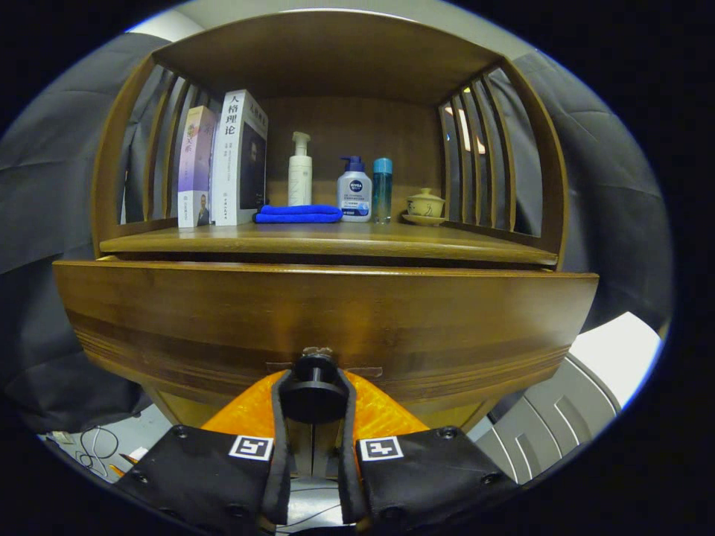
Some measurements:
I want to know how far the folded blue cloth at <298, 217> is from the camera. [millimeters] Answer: 359 millimeters.
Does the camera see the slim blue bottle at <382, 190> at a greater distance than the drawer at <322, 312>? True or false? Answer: True.
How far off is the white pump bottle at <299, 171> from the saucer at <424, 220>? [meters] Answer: 0.253 meters.
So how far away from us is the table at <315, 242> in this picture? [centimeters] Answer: 18.6 centimeters.
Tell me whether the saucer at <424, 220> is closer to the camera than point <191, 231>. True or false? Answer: False.
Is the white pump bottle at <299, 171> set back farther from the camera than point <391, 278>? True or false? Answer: True.
